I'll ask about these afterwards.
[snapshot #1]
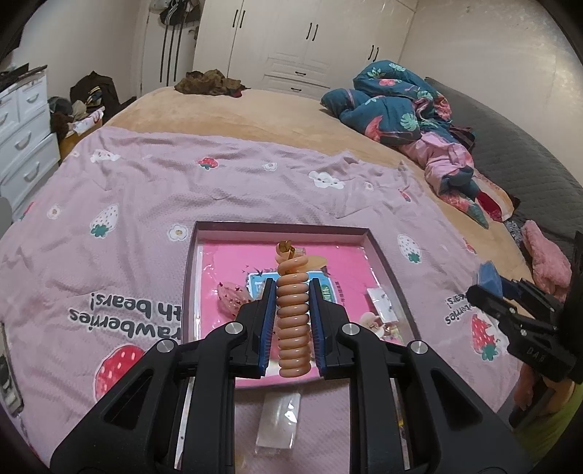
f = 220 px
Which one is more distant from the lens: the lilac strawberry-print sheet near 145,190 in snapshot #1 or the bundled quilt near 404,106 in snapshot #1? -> I'd go with the bundled quilt.
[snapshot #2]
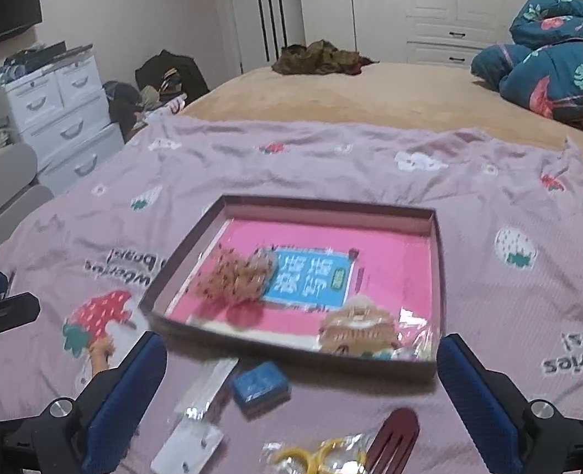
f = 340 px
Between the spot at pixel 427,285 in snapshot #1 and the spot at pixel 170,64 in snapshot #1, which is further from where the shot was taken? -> I think the spot at pixel 170,64 in snapshot #1.
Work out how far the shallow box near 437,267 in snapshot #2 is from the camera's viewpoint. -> Somewhere near 350 millimeters.
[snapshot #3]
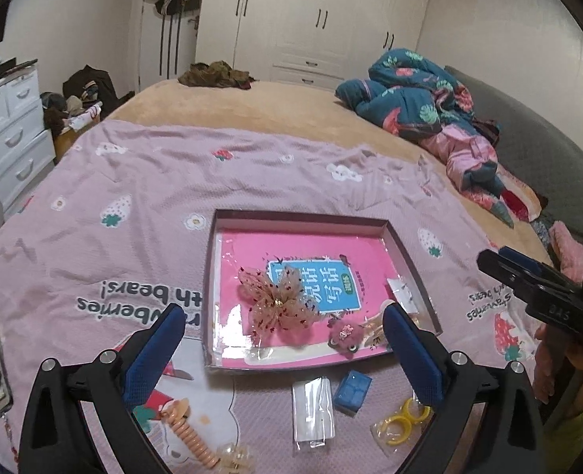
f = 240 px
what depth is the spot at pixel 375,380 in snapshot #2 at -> It's about 277 millimeters away.
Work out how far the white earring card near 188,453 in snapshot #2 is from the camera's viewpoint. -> The white earring card near 188,453 in snapshot #2 sits about 225 millimeters away.
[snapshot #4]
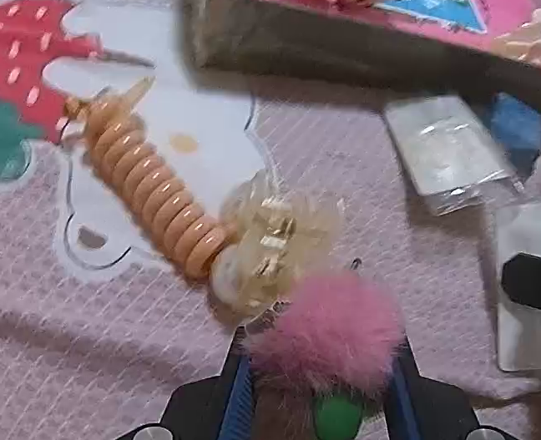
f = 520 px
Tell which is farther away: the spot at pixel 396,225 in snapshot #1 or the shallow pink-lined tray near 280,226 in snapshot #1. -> I think the spot at pixel 396,225 in snapshot #1.
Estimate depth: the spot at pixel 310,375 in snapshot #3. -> Approximately 237 millimeters.
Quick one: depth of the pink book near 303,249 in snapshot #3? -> Approximately 374 millimeters.
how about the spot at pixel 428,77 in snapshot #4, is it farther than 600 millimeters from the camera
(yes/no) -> No
